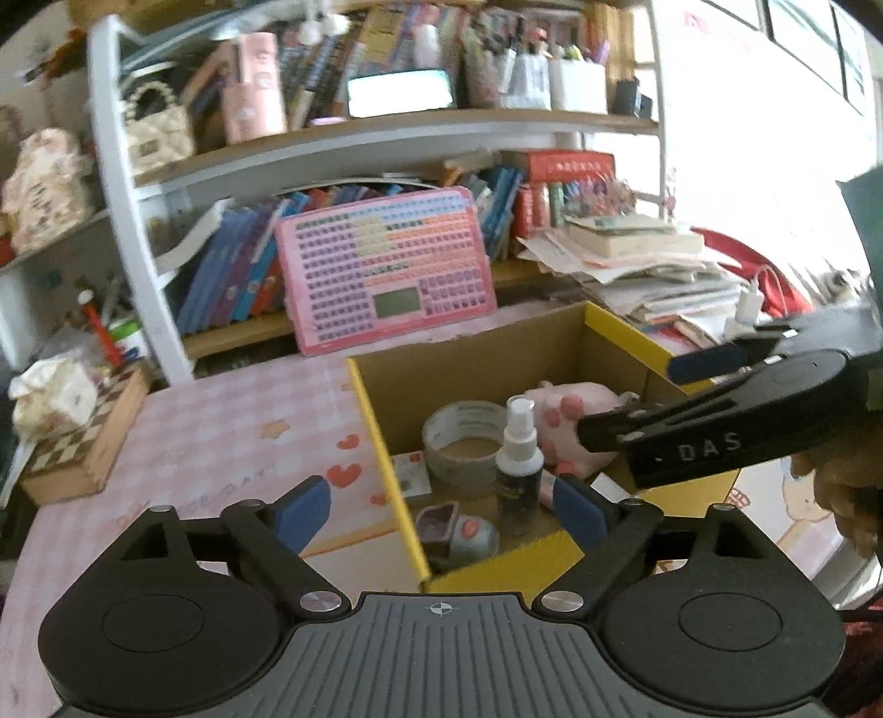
What's the grasp width for the spray bottle seen at (x=519, y=459)? roughly 32 mm
Can you tell how far the tape roll seen at (x=455, y=422) is from the camera? roughly 394 mm
Depth estimate for the spray bottle seen at (x=519, y=459), please. roughly 267 mm
